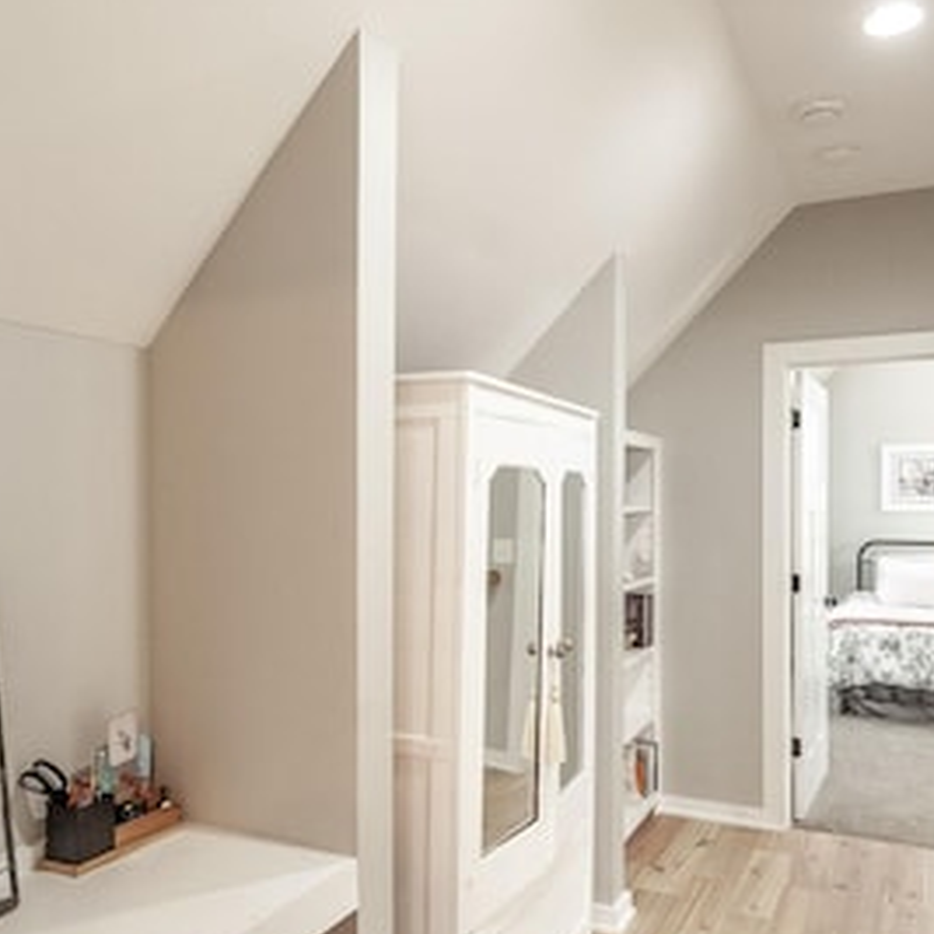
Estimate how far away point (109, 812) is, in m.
1.568
